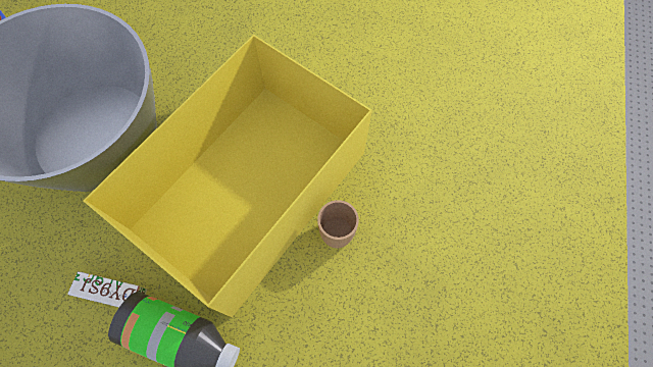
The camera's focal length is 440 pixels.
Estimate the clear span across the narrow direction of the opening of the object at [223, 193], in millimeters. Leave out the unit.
172
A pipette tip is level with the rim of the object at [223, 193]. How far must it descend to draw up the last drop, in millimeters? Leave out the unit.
111
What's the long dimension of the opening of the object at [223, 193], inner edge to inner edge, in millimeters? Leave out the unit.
266
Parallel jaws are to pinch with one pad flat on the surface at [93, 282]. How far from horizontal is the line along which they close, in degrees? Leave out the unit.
90
